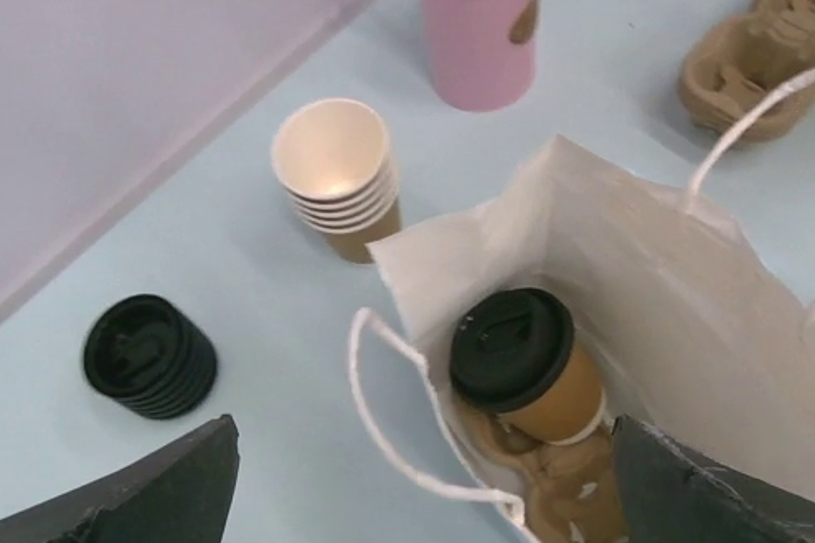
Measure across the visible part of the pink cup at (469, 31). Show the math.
Actual size ≈ 9.5 cm
Edge pixels: (426, 31), (533, 31)
Size in pixels = 533 - 426 = 107 px
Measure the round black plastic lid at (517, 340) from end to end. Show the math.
Actual size ≈ 8.5 cm
Edge pixels: (463, 395), (557, 301)
Size in pixels = sqrt((557 - 463)^2 + (395 - 301)^2) = 133 px
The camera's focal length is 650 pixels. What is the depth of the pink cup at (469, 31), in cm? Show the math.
Depth = focal length * actual size / size in pixels = 650 * 9.5 / 107 = 57.7 cm
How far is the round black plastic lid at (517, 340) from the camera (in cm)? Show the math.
Depth = focal length * actual size / size in pixels = 650 * 8.5 / 133 = 41.5 cm
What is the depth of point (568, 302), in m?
0.464
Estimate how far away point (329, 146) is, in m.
0.520
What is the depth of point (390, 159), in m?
0.487
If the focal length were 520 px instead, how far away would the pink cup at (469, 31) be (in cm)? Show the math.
Depth = focal length * actual size / size in pixels = 520 * 9.5 / 107 = 46.2 cm
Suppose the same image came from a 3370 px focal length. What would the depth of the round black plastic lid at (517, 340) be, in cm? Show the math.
Depth = focal length * actual size / size in pixels = 3370 * 8.5 / 133 = 215.4 cm
